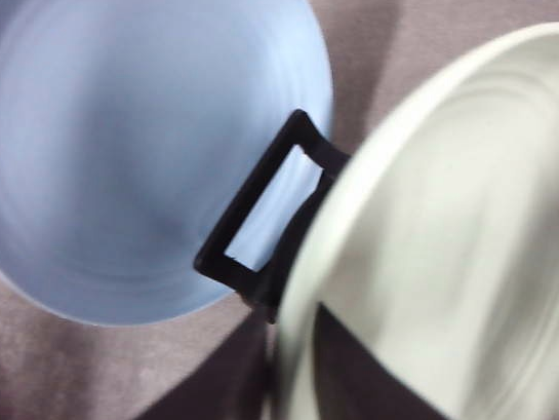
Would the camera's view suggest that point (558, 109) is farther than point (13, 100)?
No

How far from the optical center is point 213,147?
0.27 metres

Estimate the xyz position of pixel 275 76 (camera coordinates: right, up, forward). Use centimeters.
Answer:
(-0.2, 7.7, 26.8)

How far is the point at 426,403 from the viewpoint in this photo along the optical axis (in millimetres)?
78

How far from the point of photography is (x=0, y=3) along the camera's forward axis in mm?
168

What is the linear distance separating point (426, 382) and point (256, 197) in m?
0.13

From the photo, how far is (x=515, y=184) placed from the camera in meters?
0.18

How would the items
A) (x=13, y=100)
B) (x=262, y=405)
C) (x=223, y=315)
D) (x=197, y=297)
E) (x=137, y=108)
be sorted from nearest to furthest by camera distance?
(x=262, y=405) < (x=13, y=100) < (x=137, y=108) < (x=197, y=297) < (x=223, y=315)

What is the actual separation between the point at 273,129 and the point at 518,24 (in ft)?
0.60

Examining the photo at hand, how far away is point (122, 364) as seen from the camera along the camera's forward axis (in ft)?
1.08

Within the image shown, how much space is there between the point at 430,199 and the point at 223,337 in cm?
19.8

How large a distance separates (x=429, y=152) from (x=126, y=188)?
162mm

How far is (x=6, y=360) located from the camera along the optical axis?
364mm

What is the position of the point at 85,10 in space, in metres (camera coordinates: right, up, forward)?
(-0.081, 0.084, 0.198)

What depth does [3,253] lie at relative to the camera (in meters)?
0.20

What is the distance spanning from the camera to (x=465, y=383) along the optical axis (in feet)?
0.62

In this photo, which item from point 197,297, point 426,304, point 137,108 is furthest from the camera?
point 197,297

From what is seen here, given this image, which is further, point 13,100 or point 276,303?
point 276,303

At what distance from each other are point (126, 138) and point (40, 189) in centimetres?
4.7

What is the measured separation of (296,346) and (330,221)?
29 millimetres

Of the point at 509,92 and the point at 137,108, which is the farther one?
the point at 137,108

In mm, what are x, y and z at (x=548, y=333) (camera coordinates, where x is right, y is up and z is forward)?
(120, -55, 206)

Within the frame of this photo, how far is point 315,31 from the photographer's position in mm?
255
